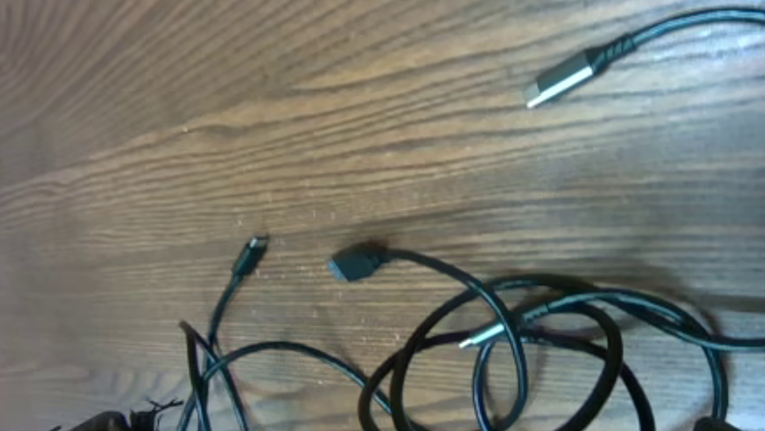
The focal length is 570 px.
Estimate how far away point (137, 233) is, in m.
0.39
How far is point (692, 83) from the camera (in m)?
0.19
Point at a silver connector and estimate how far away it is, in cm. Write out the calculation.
Location: (575, 70)
Opposite edges: (526, 96), (591, 62)
Apparent size = sqrt((591 - 526)^2 + (96 - 62)^2) = 73 px
Actual size: about 2.7 cm
Depth = focal length * actual size / apparent size = 570 * 2.7 / 73 = 21.1 cm
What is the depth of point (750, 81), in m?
0.18
